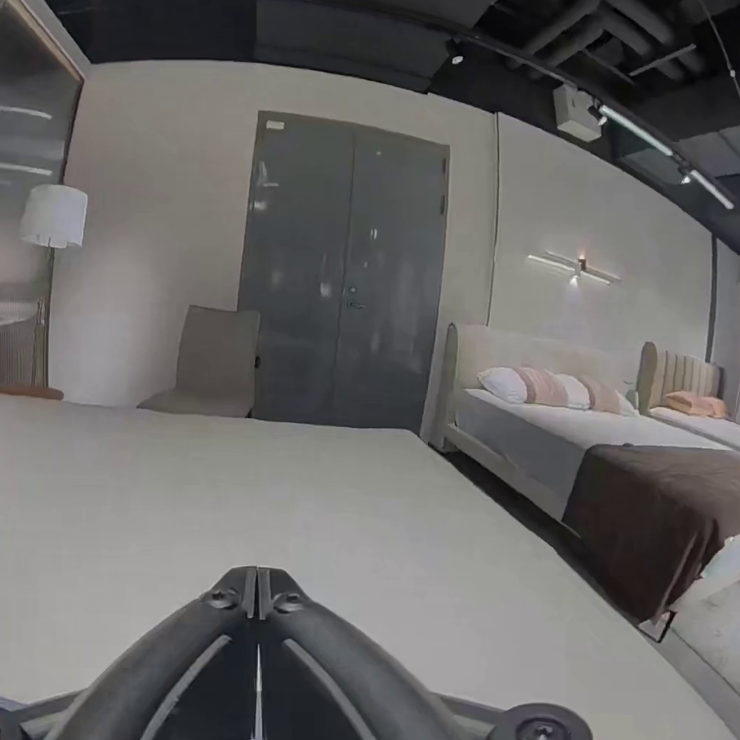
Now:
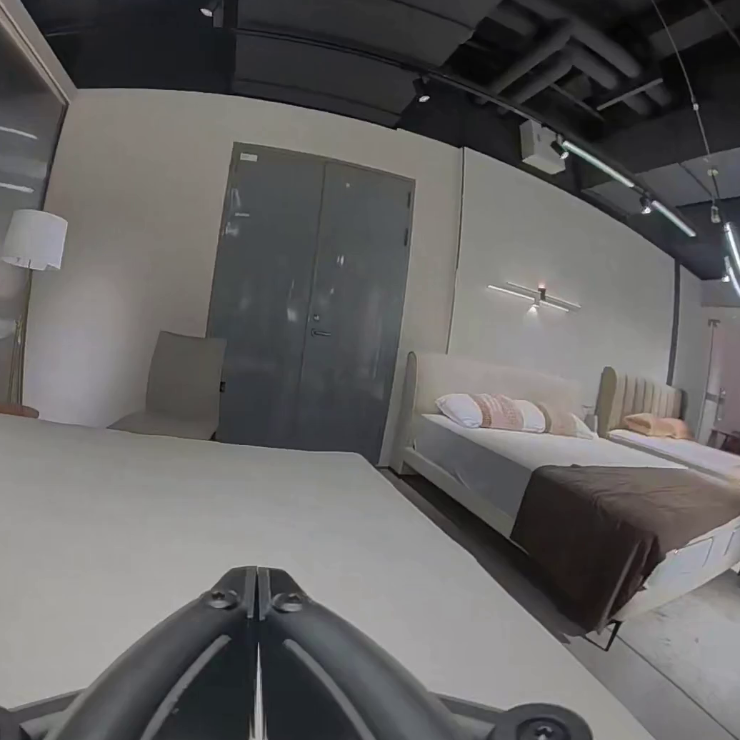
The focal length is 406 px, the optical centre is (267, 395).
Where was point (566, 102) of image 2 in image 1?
[598, 67]
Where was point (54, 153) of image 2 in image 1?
[71, 132]
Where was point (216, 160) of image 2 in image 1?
[240, 129]
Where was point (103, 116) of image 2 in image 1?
[120, 90]
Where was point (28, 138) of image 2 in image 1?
[43, 118]
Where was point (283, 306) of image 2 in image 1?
[316, 280]
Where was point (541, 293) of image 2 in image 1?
[581, 264]
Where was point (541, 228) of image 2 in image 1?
[579, 196]
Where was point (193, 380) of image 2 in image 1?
[226, 356]
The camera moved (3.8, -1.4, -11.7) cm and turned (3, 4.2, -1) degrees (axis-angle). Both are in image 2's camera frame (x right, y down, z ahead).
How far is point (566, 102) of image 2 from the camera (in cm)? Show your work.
Same point in image 1: (598, 67)
Lens distortion: too large to triangulate
Depth ≈ 259.4 cm
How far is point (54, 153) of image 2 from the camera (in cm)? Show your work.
Same point in image 1: (71, 132)
Lens distortion: too large to triangulate
Depth ≈ 248.3 cm
